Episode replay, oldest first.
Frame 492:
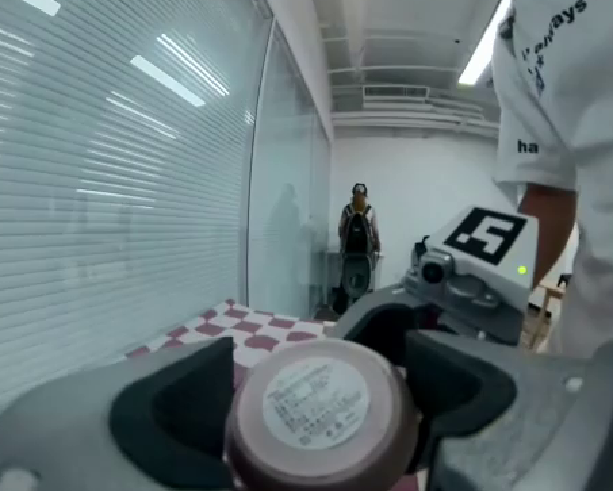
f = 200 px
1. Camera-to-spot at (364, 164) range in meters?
Approximately 3.11 meters.
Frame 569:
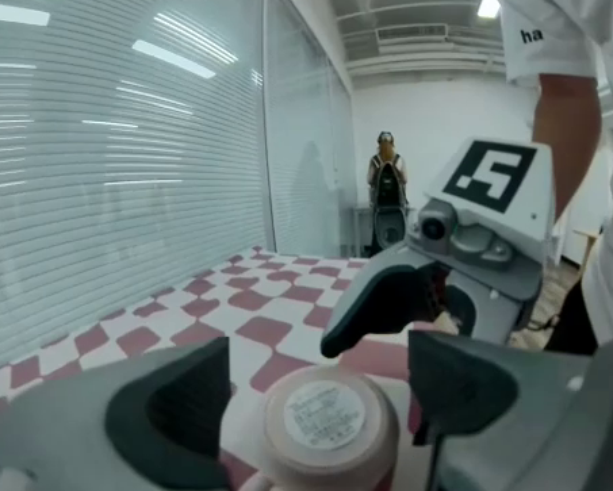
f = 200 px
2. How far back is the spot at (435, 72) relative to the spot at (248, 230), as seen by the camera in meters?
Approximately 1.40 meters.
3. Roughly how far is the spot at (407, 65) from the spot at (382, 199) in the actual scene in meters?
Approximately 2.09 meters.
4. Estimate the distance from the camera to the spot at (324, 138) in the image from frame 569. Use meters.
Approximately 1.63 meters.
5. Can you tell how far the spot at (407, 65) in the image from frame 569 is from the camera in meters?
Approximately 2.09 meters.
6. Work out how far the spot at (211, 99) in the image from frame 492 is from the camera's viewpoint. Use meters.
Approximately 0.63 meters.
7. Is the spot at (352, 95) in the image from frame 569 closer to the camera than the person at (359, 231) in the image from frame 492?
No.
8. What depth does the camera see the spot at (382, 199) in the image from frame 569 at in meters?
Approximately 2.13 meters.
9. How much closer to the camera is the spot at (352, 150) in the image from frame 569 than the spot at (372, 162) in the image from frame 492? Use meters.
0.43 meters.
